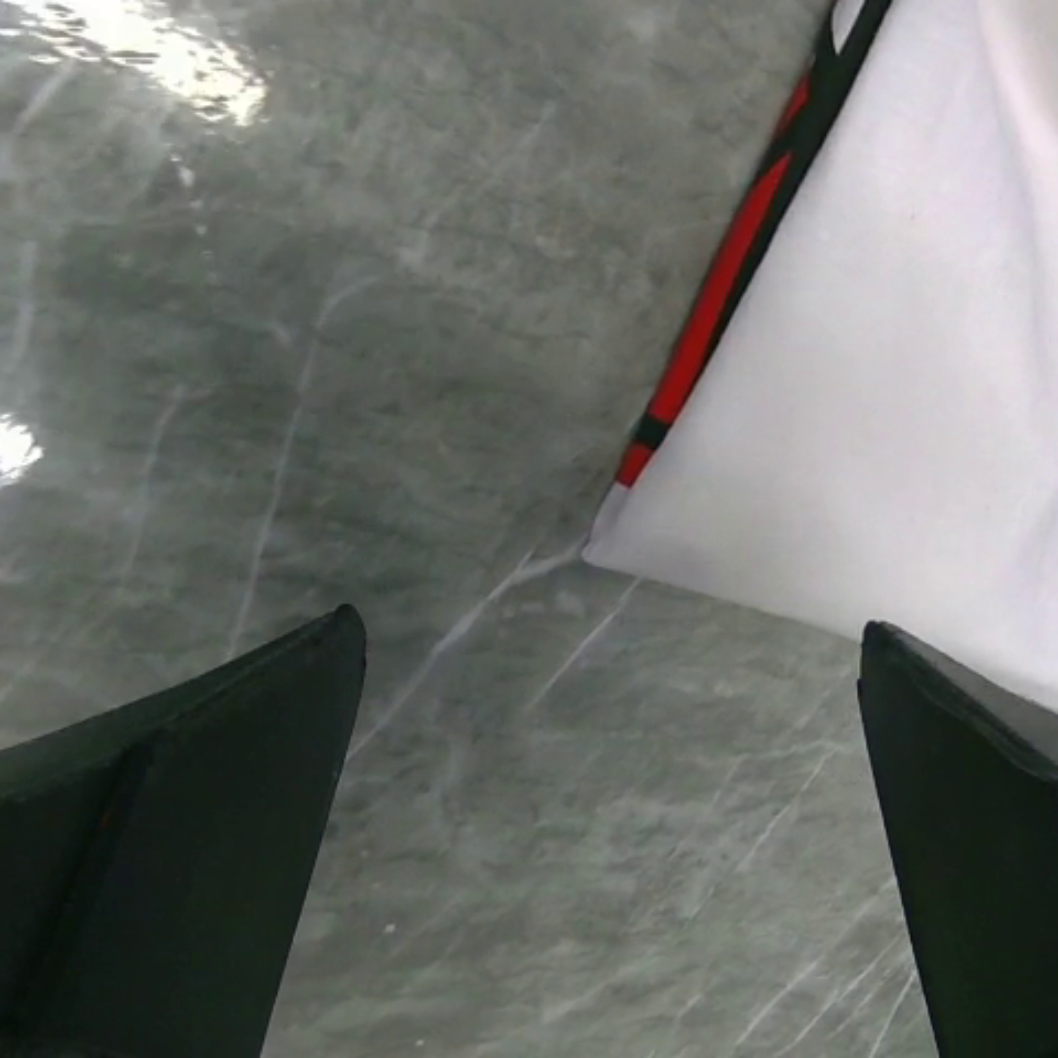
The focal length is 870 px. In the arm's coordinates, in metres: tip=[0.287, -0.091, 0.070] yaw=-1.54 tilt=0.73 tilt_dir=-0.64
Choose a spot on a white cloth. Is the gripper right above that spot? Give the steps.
White cloth: pixel (1026, 384)
Going straight down, the gripper lands at: (490, 534)
Error right in the image ≈ 0.132 m
Error up in the image ≈ 0.031 m
Image right, in the arm's axes = (cos(yaw), sin(yaw)) = (cos(-1.54), sin(-1.54)) = (0.031, -1.000)
Image up, in the arm's axes = (-sin(yaw), cos(yaw)) = (1.000, 0.031)
Move = error right · image right + error up · image up = 0.132 · (0.031, -1.000) + 0.031 · (1.000, 0.031) = (0.035, -0.131) m
New position = tip + move = (0.287, -0.091) + (0.035, -0.131) = (0.322, -0.222) m
Length of the move = √(0.035² + (-0.131)²) = 0.136 m
Lined up (within 0.02 m)? 0.136 ≥ 0.02, so no
